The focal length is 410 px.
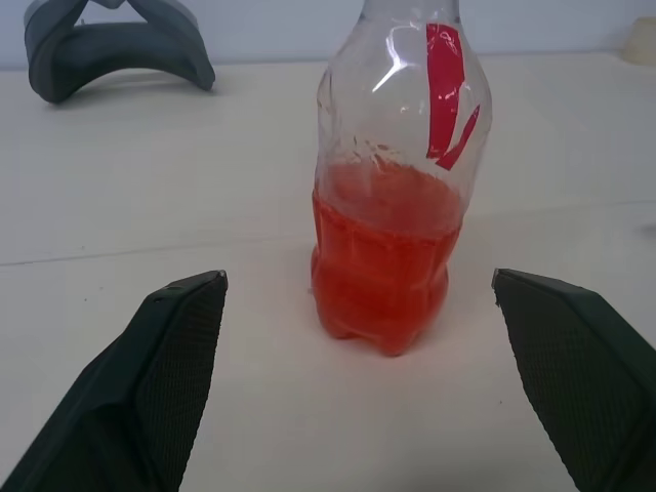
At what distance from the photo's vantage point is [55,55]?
36.7 centimetres

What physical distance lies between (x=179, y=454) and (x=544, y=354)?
0.07 m

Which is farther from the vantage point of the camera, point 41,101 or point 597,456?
point 41,101

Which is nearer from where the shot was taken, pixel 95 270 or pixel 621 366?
pixel 621 366

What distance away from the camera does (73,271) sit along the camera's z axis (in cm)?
21.8

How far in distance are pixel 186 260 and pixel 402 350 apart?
0.13 metres

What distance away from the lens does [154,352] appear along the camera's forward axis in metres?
0.06

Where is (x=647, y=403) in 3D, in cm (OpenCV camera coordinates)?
(4.5, 2.2, 5.7)

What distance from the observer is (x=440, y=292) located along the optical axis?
177mm

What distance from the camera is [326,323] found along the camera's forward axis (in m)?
0.19

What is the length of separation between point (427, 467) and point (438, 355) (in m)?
0.05

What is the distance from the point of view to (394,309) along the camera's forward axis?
163 millimetres

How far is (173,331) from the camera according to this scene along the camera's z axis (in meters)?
0.07

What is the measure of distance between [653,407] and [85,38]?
0.50 meters

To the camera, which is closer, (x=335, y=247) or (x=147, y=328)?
(x=147, y=328)

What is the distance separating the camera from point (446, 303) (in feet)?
0.67

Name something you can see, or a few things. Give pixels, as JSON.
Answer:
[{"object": "bottle", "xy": [395, 154]}]

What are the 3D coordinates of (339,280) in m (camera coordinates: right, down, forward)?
(0.005, 0.013, 0.167)
